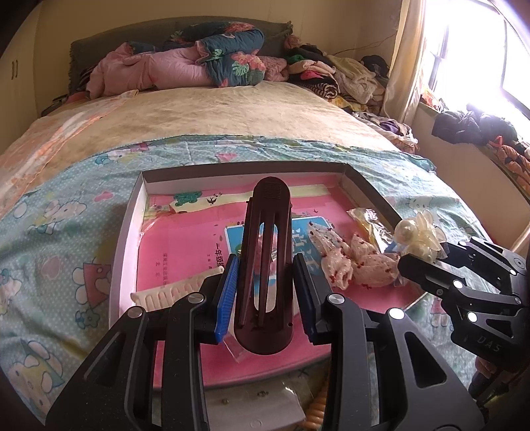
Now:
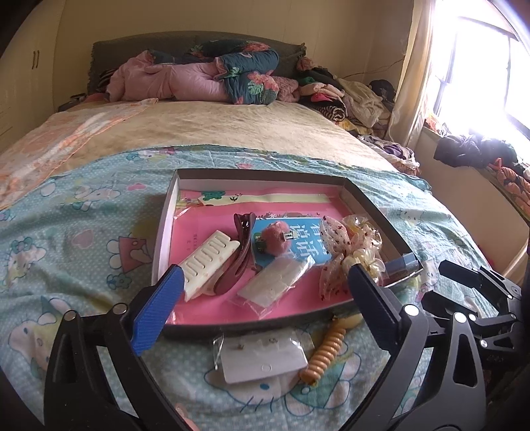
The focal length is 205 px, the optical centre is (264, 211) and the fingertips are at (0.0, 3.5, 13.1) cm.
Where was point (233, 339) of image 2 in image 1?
[215, 392]
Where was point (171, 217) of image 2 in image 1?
[136, 234]
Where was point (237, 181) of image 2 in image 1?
[215, 178]
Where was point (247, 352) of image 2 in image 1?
[232, 407]
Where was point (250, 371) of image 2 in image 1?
[239, 428]
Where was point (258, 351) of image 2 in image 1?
[246, 407]
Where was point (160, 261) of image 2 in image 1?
[120, 294]
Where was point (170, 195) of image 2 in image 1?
[133, 206]
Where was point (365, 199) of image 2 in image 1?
[370, 188]
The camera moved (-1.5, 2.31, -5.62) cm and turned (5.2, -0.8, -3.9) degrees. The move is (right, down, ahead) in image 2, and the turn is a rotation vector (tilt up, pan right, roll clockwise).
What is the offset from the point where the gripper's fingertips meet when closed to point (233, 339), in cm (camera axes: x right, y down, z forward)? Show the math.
In image 1: (215, 392)
Lens distortion: too large to triangulate
Depth ~ 13.5 cm
Right of the camera ~ -2.4 cm
Down from the camera ~ 10.0 cm
From the fingertips = (right, down, depth) - fingertips = (-2.4, 10.0, 13.5) - (0.0, 3.5, 13.1) = (-2.4, 6.5, 0.4) cm
Between the fingers? no
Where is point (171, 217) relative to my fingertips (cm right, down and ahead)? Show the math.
In image 1: (136, 234)
Lens distortion: too large to triangulate
Depth ~ 23.1 cm
Right of the camera ~ -11.3 cm
Down from the camera ~ 0.8 cm
From the fingertips = (right, down, depth) - fingertips = (-11.3, 0.8, 23.1) - (0.0, 3.5, 13.1) = (-11.3, -2.7, 10.0) cm
Between the fingers? no
